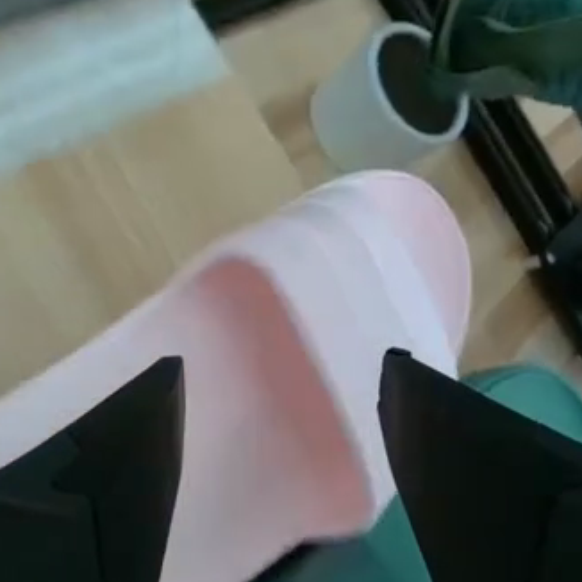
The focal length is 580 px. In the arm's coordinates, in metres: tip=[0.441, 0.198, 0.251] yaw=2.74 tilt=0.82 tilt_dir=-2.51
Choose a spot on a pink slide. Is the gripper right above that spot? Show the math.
Pink slide: at (332, 284)
Spot straight below the gripper: (110, 422)
Offset right in the image ≈ 0.045 m
Offset up in the image ≈ 0.037 m
Image right, in the arm's axes = (cos(yaw), sin(yaw)) = (cos(2.74), sin(2.74)) = (-0.920, 0.391)
Image up, in the arm's axes = (-sin(yaw), cos(yaw)) = (-0.391, -0.920)
Move = offset right · image right + offset up · image up = 0.045 · (-0.920, 0.391) + 0.037 · (-0.391, -0.920) = (-0.056, -0.016) m
New position = tip + move = (0.441, 0.198) + (-0.056, -0.016) = (0.385, 0.182) m
Distance to move = √((-0.056)² + (-0.016)²) = 0.058 m
Lined up (within 0.02 m)? 0.058 ≥ 0.02, so no
